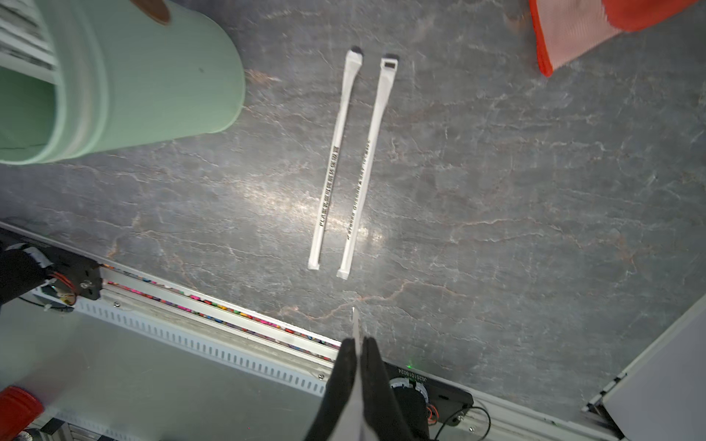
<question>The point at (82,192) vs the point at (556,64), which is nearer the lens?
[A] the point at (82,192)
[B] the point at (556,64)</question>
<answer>[B] the point at (556,64)</answer>
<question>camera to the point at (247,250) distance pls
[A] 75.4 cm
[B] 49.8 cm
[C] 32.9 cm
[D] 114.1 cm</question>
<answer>[C] 32.9 cm</answer>
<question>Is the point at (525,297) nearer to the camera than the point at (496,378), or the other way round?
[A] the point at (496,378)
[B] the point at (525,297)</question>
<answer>[B] the point at (525,297)</answer>
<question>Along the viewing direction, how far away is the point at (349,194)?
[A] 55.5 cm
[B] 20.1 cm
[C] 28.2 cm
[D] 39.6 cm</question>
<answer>[C] 28.2 cm</answer>
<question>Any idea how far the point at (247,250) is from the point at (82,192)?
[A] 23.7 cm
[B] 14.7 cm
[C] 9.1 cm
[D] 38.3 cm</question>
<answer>[A] 23.7 cm</answer>
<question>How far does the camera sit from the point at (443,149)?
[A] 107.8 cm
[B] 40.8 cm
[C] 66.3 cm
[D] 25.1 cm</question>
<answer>[D] 25.1 cm</answer>
